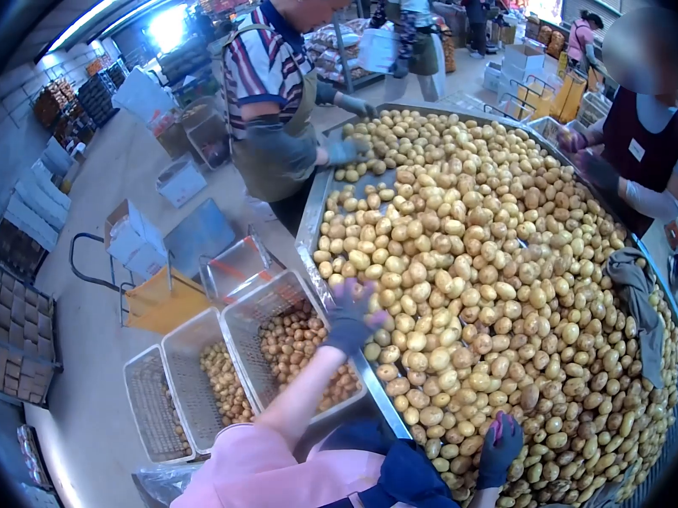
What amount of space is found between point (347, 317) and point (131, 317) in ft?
3.33

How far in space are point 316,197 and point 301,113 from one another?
260mm

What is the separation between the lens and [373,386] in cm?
47.0

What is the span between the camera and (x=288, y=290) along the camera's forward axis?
103.9 cm

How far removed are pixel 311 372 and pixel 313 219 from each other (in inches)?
17.24

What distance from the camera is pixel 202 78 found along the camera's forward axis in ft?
5.55

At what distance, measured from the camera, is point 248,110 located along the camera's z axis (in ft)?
1.78

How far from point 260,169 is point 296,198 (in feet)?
0.91

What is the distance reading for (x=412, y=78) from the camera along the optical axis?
153.0cm

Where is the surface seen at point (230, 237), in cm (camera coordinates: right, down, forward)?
(-65.1, -10.0, 148.1)

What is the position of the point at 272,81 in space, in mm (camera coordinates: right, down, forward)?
(-150, -390, 481)

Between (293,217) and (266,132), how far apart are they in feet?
1.60

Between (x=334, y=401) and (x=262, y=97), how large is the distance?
1024 millimetres

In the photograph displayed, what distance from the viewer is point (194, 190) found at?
2048 millimetres

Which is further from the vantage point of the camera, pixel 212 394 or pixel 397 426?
pixel 212 394

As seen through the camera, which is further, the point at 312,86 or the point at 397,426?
the point at 312,86

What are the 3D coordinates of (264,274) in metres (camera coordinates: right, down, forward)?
(-0.253, 0.072, 0.871)

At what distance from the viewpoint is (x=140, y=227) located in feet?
4.38

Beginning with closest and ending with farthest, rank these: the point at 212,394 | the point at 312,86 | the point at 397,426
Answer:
the point at 397,426 < the point at 312,86 < the point at 212,394

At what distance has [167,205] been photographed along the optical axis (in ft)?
6.80

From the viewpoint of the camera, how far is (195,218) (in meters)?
1.64

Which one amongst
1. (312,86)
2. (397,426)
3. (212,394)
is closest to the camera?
(397,426)
